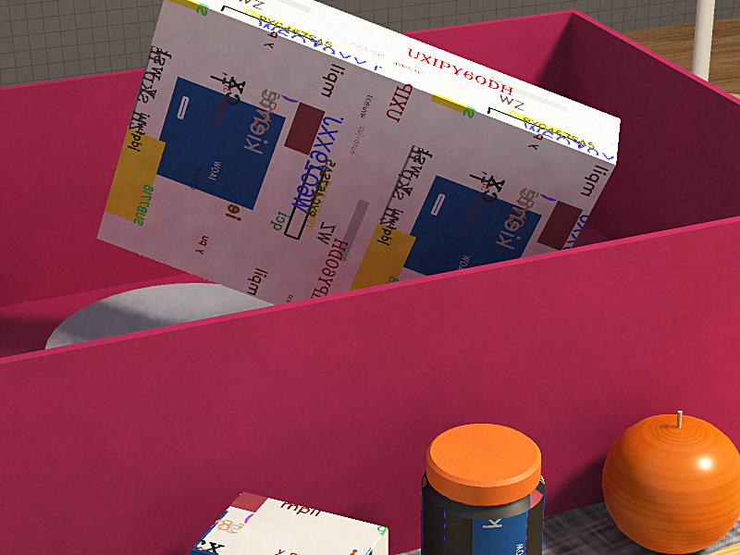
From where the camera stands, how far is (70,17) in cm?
391.9

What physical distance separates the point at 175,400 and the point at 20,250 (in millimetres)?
403

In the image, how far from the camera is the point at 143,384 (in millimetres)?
803

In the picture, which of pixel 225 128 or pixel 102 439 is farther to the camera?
pixel 225 128

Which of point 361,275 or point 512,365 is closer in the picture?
point 512,365

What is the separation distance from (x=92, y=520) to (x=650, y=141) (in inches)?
22.00

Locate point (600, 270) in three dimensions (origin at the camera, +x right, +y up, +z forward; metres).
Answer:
(0.127, 0.004, 0.884)

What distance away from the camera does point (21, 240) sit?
1172mm

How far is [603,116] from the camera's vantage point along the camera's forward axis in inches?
38.77

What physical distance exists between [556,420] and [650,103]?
1.168 ft

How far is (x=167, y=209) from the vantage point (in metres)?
1.030

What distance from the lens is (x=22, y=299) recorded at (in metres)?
1.192

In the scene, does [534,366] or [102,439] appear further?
[534,366]

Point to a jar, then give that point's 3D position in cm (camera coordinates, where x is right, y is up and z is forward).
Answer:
(482, 493), at (5.6, -10.8, 80.1)

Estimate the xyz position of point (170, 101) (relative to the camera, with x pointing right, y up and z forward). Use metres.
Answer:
(-0.122, 0.108, 0.978)

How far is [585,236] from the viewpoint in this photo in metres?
1.289

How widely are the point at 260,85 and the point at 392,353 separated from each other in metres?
0.204

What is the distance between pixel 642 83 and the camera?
119.1 centimetres
